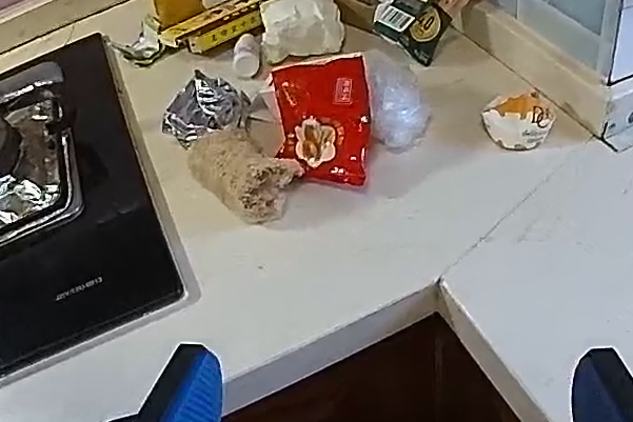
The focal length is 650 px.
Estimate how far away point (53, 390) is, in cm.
37.8
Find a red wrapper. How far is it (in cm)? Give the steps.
Position in the image: (321, 98)
Endpoints: (317, 62), (329, 180)
Apparent span = sqrt((329 - 317)^2 + (180 - 62)^2) = 119 px
Physical span: about 9.2 cm
Distance from the camera = focal length * physical span / apparent span = 650 * 9.2 / 119 = 50.3 cm
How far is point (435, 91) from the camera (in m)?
0.56
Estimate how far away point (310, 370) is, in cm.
42.1
